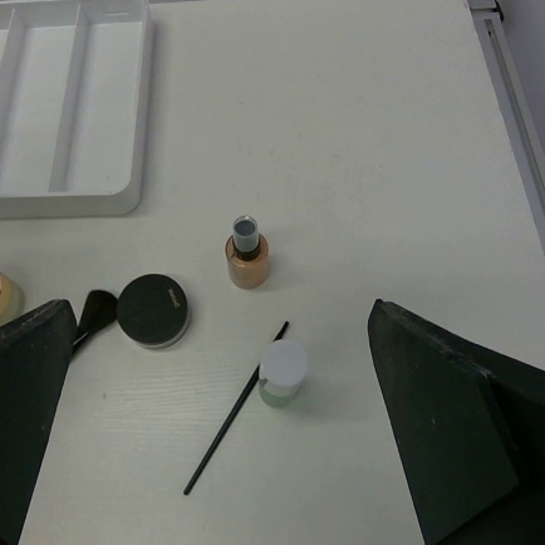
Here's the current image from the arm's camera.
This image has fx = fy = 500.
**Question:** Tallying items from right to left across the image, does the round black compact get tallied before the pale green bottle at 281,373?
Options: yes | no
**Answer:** no

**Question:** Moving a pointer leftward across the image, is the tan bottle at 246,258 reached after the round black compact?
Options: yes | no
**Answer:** no

